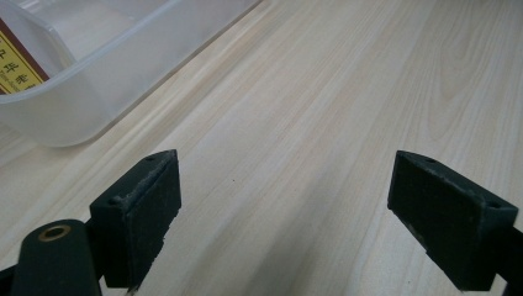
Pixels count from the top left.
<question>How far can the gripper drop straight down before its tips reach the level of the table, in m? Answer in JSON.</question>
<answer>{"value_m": 0.04}</answer>
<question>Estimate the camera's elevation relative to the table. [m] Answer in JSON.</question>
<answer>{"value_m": 0.14}</answer>
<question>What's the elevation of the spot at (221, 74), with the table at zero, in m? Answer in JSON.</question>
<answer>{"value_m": 0.00}</answer>
